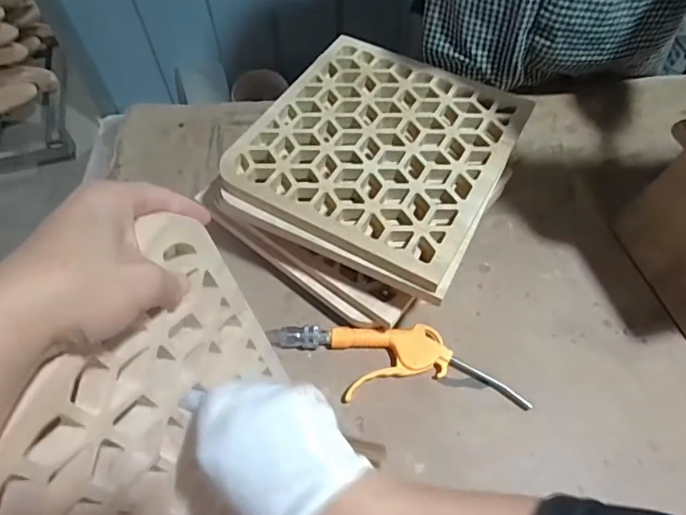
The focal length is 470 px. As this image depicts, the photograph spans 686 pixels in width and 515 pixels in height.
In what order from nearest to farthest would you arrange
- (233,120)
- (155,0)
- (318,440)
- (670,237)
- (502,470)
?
(318,440), (502,470), (670,237), (233,120), (155,0)

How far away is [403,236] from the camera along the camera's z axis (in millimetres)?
492

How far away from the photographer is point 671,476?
49.7 centimetres

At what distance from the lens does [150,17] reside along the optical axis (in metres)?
1.77

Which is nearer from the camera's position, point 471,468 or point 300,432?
point 300,432

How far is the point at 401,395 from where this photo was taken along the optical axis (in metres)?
0.52

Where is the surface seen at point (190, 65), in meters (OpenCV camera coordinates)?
(-0.613, -0.771, 1.895)

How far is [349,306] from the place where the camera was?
536mm

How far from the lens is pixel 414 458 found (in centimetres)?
49.4

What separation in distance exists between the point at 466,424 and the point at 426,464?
0.195 feet

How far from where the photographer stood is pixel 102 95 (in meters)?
1.98

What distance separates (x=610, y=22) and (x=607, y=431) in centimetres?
55.3

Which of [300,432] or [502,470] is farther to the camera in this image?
[502,470]

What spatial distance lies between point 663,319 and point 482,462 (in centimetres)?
30.8

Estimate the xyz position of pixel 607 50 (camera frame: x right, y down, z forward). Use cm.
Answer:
(40.0, -31.3, 71.3)

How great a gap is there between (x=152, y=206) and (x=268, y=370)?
0.23 metres

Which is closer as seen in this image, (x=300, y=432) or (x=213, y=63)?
(x=300, y=432)

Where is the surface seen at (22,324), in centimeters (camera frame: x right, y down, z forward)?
(-12.5, 2.6, 18.4)

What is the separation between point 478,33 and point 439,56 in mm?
79

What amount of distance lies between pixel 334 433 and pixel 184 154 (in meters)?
0.57

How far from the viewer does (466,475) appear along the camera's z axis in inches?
19.13

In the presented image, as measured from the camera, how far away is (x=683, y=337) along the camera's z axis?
0.58 meters

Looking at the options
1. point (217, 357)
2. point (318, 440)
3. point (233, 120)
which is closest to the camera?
point (318, 440)
